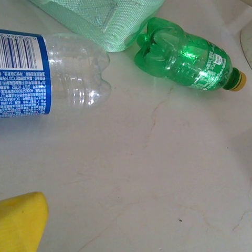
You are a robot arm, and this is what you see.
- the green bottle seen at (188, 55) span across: 6 centimeters
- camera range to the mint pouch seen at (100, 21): 20 centimeters
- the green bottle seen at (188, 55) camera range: 22 centimeters
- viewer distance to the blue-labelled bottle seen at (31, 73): 12 centimeters
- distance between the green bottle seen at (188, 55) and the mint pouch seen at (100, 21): 10 centimeters
